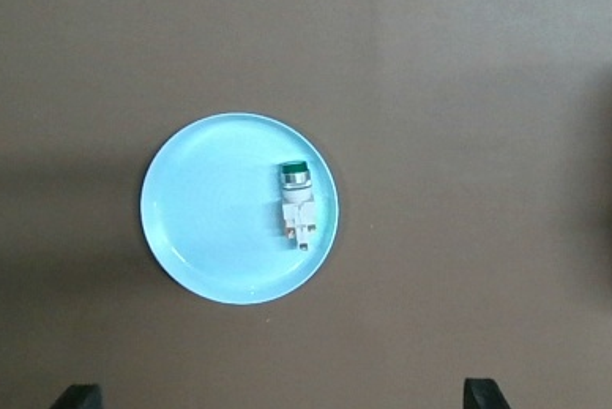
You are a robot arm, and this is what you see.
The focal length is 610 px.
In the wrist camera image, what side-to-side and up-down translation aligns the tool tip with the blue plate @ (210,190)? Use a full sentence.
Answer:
For a straight-on approach to the blue plate @ (210,190), shift the end effector 9.8 centimetres to the left and 0.2 centimetres up.
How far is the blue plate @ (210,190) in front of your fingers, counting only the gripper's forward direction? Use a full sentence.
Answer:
The forward offset of the blue plate @ (210,190) from the gripper's fingertips along the approach axis is 41.5 centimetres.
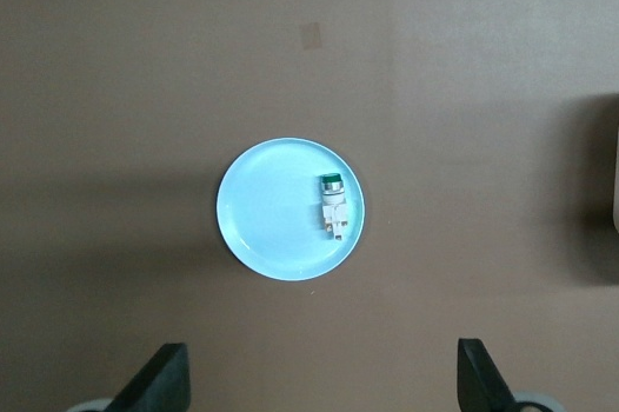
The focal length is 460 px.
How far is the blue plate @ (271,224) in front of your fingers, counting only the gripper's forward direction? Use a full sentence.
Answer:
The forward offset of the blue plate @ (271,224) from the gripper's fingertips along the approach axis is 41.8 centimetres.
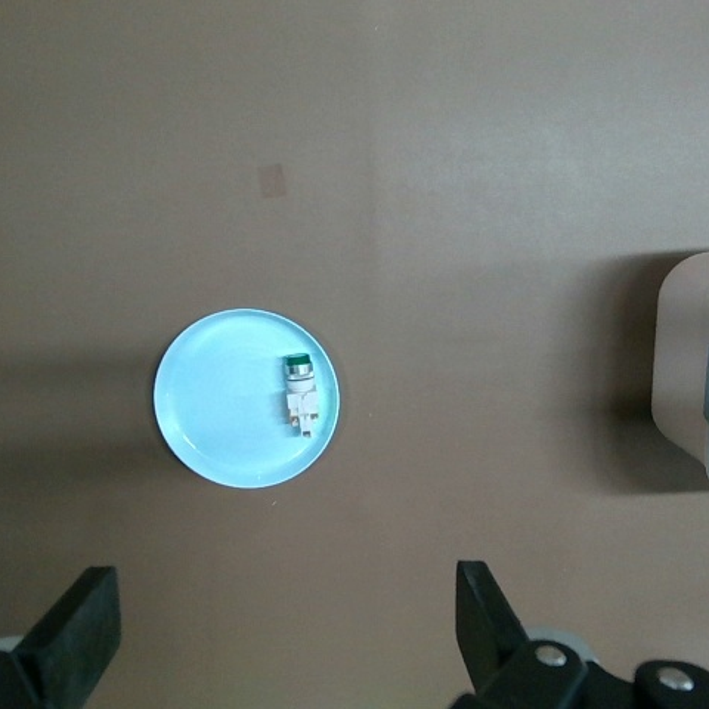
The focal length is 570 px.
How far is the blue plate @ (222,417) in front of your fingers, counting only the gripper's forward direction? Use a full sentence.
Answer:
The forward offset of the blue plate @ (222,417) from the gripper's fingertips along the approach axis is 41.8 centimetres.
